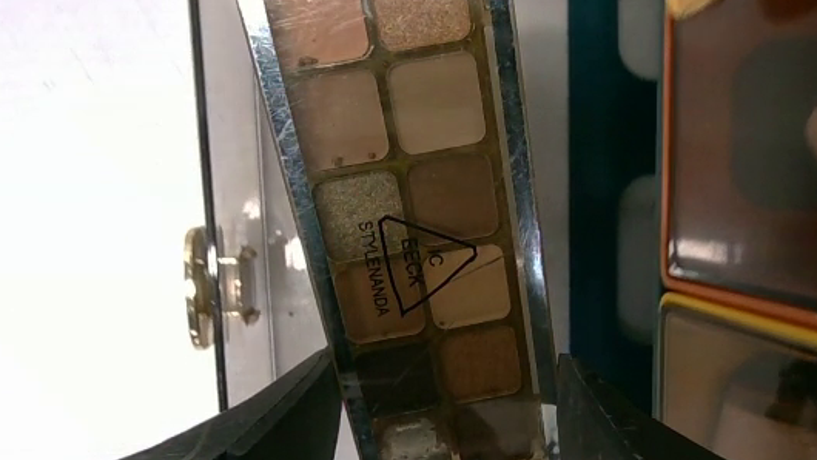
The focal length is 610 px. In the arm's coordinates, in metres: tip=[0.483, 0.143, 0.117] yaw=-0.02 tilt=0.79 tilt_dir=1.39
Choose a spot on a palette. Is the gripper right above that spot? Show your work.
Palette: at (381, 28)
Spot straight below the gripper: (447, 368)
Offset right in the picture ≈ -0.015 m
Offset up in the picture ≈ 0.074 m
Picture right, in the arm's axes = (cos(yaw), sin(yaw)) = (cos(-0.02), sin(-0.02)) = (1.000, -0.020)
Picture up, in the arm's axes = (-sin(yaw), cos(yaw)) = (0.020, 1.000)
Move = offset right × picture right + offset up × picture up = -0.015 × (1.000, -0.020) + 0.074 × (0.020, 1.000) = (-0.014, 0.074) m
Target = tip + move = (0.483, 0.143) + (-0.014, 0.074) = (0.469, 0.217) m
Distance to move = √((-0.014)² + 0.074²) = 0.075 m
Lined up (within 0.02 m)? 0.075 ≥ 0.02, so no
